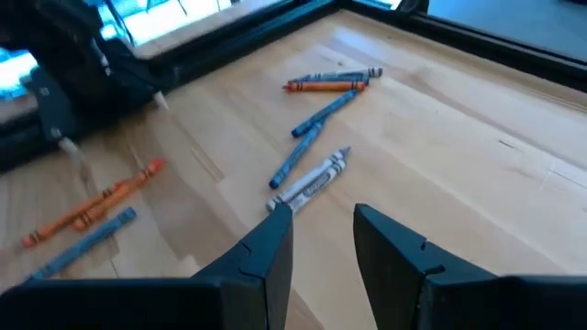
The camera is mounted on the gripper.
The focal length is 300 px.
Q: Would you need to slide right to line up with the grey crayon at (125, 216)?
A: No.
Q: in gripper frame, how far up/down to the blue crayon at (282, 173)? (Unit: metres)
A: The gripper should go 0.040 m down.
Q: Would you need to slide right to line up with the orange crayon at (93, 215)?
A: No.
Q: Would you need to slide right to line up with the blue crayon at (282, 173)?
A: No.
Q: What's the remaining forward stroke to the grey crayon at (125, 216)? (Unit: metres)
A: 0.120 m ahead.
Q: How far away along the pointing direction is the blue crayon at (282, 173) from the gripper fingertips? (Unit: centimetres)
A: Close to 13.8 cm.
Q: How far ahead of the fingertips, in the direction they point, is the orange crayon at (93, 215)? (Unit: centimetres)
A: 12.3 cm along the approach axis.
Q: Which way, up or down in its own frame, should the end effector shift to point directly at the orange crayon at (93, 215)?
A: It's down in the gripper's frame.
